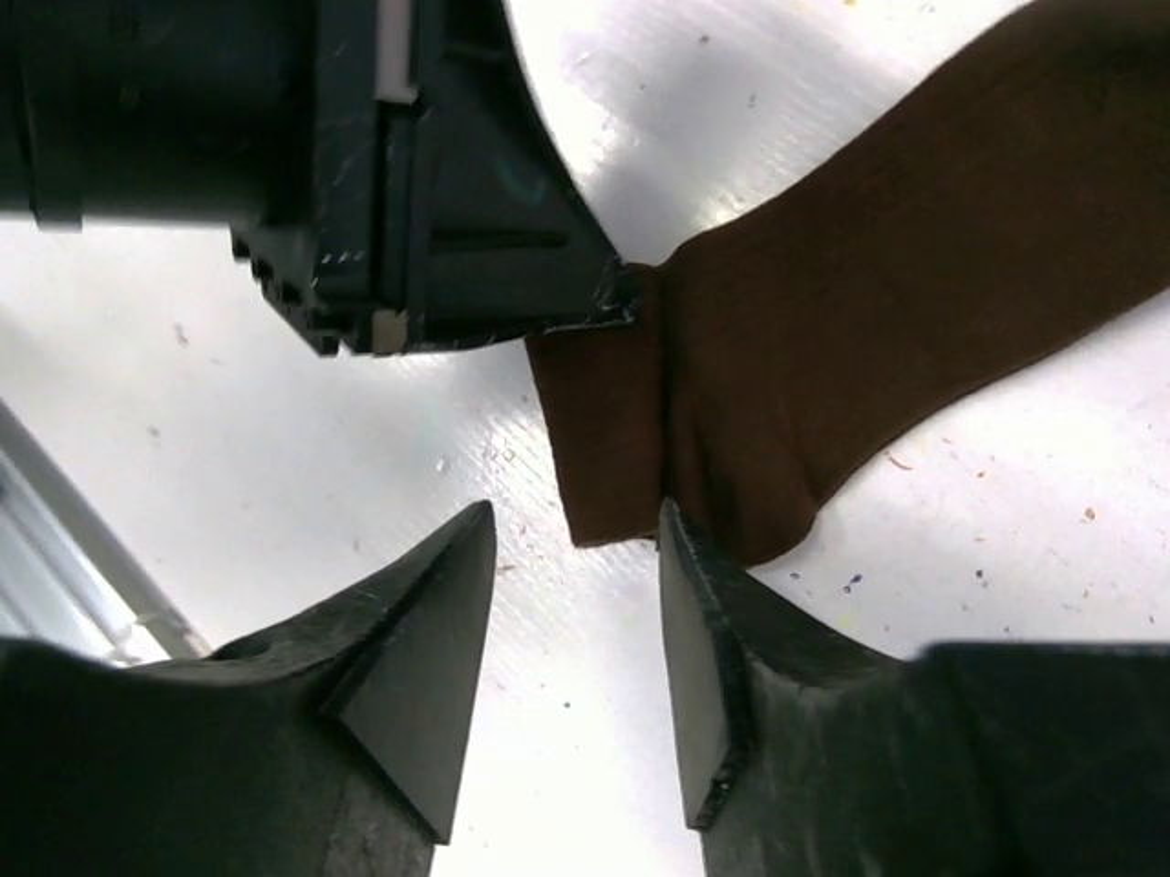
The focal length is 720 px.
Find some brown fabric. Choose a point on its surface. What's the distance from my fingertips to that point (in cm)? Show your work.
Where the fingertips would meet: pixel (574, 524), depth ≈ 14.9 cm
Brown fabric: pixel (989, 223), depth ≈ 19.4 cm
Forward = object depth - fingertip depth = 19.4 - 14.9 = 4.5 cm
Right of the fingertips ≈ 11.1 cm
Down from the fingertips ≈ -7.6 cm
Distance = √(forward² + right² + down²) = √(4.5² + 11.1² + (-7.6)²) = 14.2 cm
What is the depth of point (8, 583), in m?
0.310
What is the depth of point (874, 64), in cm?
20.7
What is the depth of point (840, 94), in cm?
21.0
